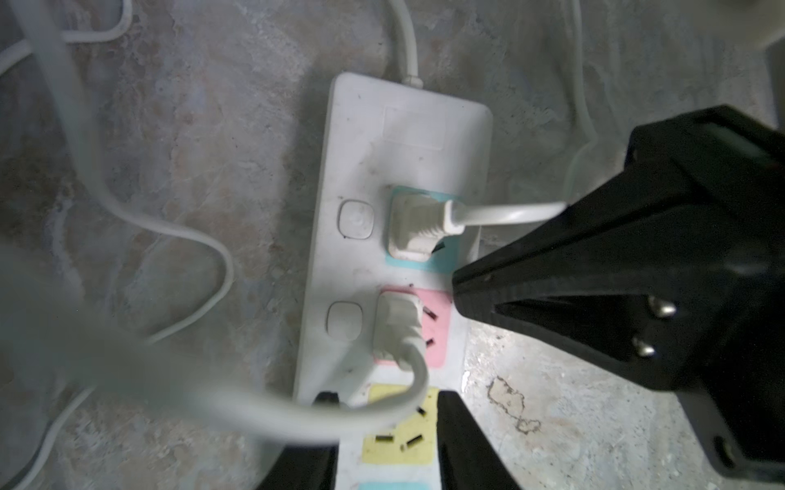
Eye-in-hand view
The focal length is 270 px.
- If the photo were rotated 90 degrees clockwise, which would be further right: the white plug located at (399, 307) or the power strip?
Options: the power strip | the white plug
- the power strip
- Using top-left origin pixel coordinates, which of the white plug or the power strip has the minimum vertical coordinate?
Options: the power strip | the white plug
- the power strip
